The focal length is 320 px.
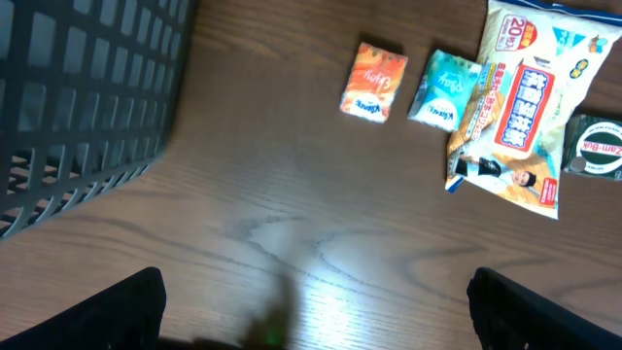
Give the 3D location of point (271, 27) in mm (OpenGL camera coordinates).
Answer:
(-48, 169, -359)

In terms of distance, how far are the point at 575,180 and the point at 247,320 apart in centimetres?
43.5

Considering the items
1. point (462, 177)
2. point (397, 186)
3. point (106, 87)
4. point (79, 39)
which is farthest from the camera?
point (397, 186)

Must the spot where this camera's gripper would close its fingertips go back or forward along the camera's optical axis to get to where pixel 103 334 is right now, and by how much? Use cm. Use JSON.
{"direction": "back", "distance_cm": 2.3}

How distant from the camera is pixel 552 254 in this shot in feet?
1.239

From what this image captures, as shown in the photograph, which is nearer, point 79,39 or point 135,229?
point 79,39

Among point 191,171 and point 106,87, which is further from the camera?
point 191,171

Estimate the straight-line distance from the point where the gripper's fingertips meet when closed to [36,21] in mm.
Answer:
181

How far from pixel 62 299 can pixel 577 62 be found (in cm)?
67.0

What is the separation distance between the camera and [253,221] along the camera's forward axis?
15.35 inches

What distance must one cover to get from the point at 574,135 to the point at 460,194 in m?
0.133

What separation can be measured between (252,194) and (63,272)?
27.6 cm

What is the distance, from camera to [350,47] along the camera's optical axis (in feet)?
1.174

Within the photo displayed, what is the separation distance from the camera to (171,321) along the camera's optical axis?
1.355 feet

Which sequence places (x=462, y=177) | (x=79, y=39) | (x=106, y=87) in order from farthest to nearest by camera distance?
(x=462, y=177)
(x=106, y=87)
(x=79, y=39)

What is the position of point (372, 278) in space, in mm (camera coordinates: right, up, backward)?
(73, -128, -392)

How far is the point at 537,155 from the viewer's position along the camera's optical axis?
32.9 cm

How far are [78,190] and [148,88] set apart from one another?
0.108 meters

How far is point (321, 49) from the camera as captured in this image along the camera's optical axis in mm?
360

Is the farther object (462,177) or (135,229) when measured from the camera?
(135,229)

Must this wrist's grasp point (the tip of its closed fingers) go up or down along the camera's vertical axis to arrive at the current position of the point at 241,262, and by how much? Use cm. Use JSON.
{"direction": "down", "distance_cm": 7.5}

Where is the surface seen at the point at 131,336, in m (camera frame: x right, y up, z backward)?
(-0.049, -0.044, -0.085)

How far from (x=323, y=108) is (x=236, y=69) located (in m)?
0.110

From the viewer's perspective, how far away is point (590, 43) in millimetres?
308

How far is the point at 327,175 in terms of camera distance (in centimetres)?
37.8

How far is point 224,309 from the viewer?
40.7cm

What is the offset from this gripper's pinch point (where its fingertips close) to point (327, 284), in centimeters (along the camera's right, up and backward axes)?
(1.8, -10.3, -30.1)
